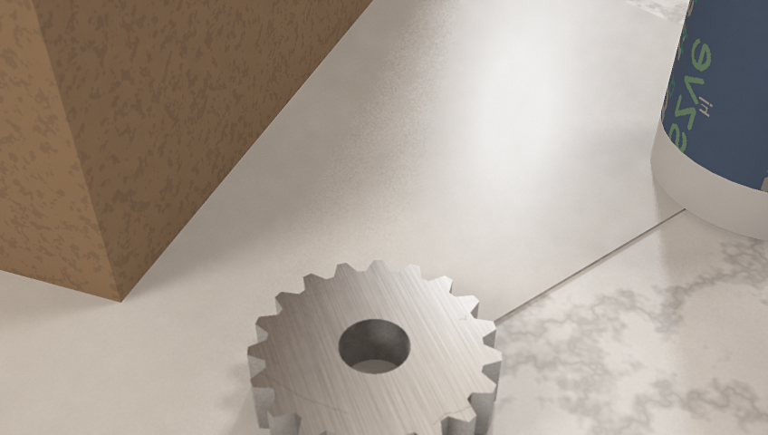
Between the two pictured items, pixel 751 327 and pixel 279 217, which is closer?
pixel 751 327

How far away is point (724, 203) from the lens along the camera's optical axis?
0.692 feet

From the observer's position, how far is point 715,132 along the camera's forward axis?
204 millimetres

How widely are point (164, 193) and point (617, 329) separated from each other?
116mm

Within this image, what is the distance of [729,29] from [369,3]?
0.165 m

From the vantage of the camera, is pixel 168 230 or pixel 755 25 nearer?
pixel 755 25

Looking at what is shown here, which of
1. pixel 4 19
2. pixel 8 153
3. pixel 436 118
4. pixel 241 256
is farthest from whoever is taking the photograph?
pixel 436 118

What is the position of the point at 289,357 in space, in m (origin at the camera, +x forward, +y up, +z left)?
(0.163, -0.029, 0.019)

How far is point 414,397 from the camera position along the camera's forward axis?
0.509 ft

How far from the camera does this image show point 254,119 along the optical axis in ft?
0.798

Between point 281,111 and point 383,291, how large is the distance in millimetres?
103

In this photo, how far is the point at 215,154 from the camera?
22.4 centimetres

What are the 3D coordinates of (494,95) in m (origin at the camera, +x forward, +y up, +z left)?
(0.268, 0.041, -0.037)

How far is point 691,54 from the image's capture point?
0.206 meters

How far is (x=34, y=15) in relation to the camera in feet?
0.480

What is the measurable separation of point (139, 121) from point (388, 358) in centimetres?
7.9

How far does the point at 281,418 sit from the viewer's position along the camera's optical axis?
15.2 centimetres
